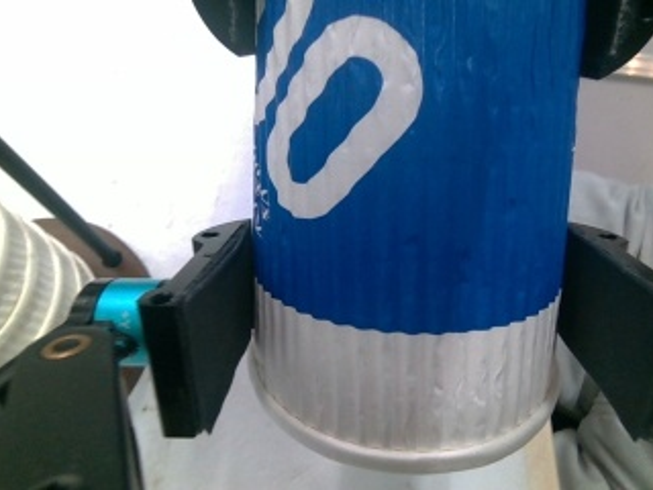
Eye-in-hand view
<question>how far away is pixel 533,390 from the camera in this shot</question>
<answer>It's roughly 7.1 centimetres from the lens.</answer>
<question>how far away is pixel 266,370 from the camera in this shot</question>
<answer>It's roughly 8.2 centimetres from the lens.</answer>
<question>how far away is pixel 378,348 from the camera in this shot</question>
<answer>It's roughly 6.4 centimetres from the lens.</answer>
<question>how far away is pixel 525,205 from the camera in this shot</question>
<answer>It's roughly 6.1 centimetres from the lens.</answer>
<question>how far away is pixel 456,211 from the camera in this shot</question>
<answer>It's roughly 5.9 centimetres from the lens.</answer>
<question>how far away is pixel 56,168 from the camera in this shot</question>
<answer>It's roughly 24.7 centimetres from the lens.</answer>
